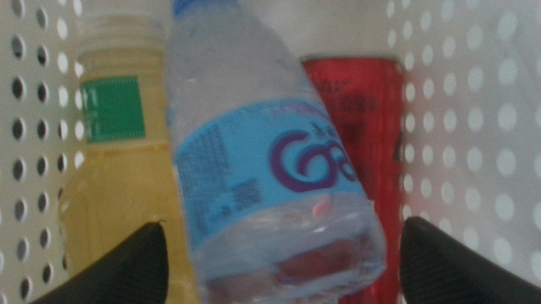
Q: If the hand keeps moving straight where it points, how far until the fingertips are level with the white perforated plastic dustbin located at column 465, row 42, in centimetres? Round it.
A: ~7 centimetres
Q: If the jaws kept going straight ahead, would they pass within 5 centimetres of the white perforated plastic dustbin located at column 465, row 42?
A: no
